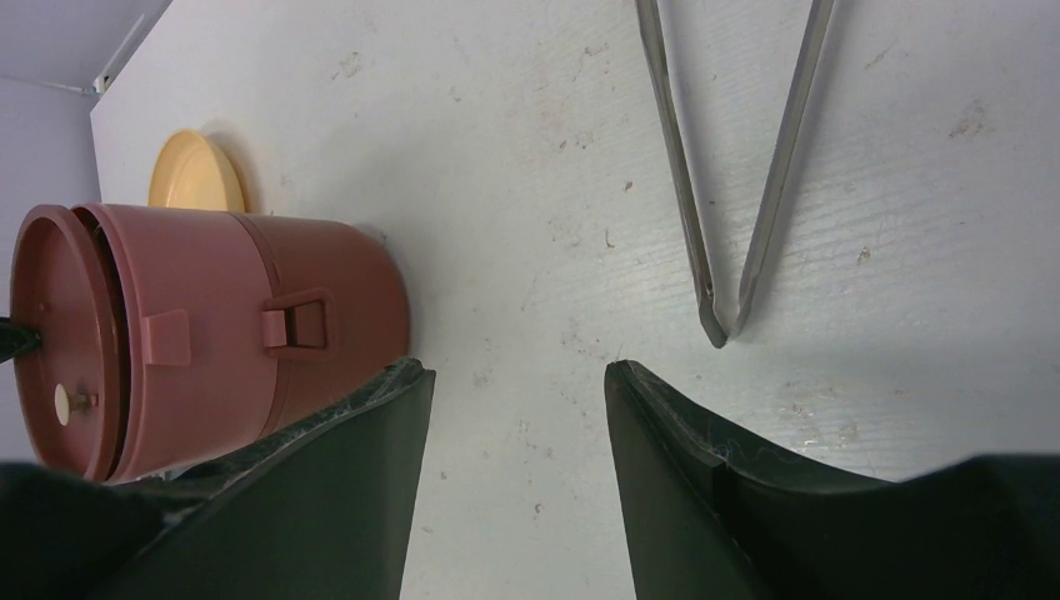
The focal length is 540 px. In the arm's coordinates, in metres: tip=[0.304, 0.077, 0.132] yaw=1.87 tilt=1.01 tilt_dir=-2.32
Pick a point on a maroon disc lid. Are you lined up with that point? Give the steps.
Maroon disc lid: pixel (64, 300)
Where the gripper would land if lowered straight down: (691, 328)
Error right in the image ≈ -0.271 m
Error up in the image ≈ 0.009 m
Image right, in the arm's axes = (cos(yaw), sin(yaw)) = (cos(1.87), sin(1.87)) = (-0.295, 0.956)
Image up, in the arm's axes = (-sin(yaw), cos(yaw)) = (-0.956, -0.295)
Move = error right * image right + error up * image up = -0.271 * (-0.295, 0.956) + 0.009 * (-0.956, -0.295) = (0.071, -0.262) m
New position = tip + move = (0.304, 0.077) + (0.071, -0.262) = (0.375, -0.185) m
Length of the move = sqrt(0.071^2 + (-0.262)^2) = 0.271 m
Lined up (within 0.02 m)? 0.271 >= 0.02, so no
